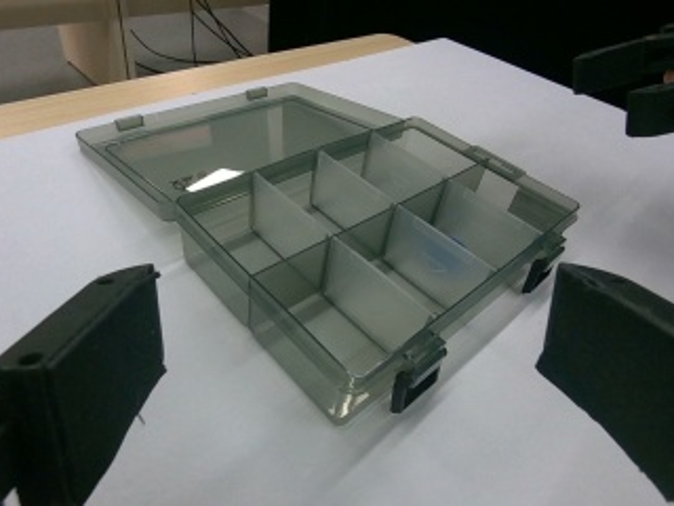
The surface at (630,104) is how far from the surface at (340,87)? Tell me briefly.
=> Close to 11.4 in.
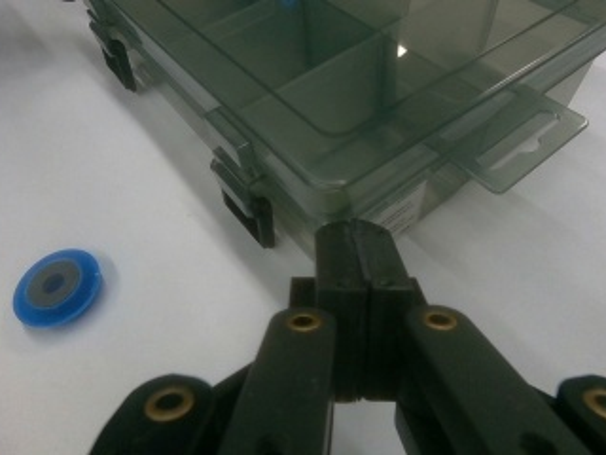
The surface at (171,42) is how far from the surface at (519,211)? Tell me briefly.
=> Close to 5.5 in.
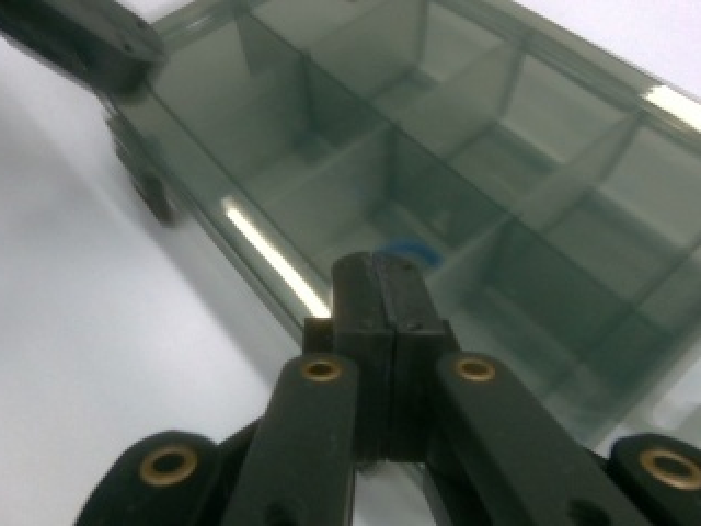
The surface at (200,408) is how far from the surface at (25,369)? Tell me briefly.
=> Close to 2.5 in.
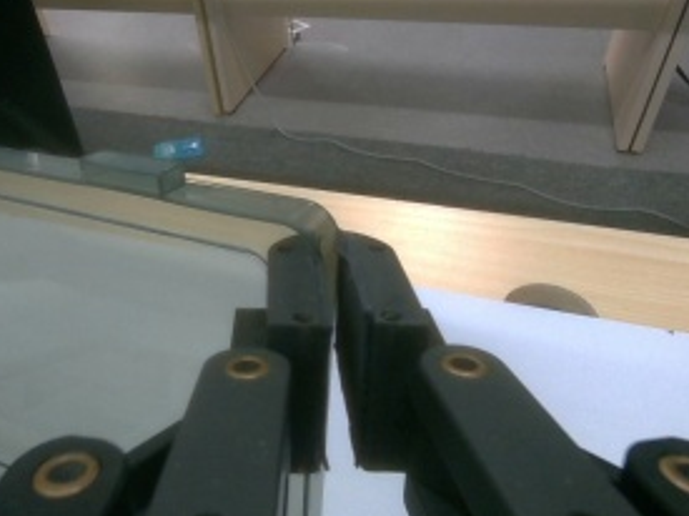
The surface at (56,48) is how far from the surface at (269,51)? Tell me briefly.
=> Close to 38.9 in.
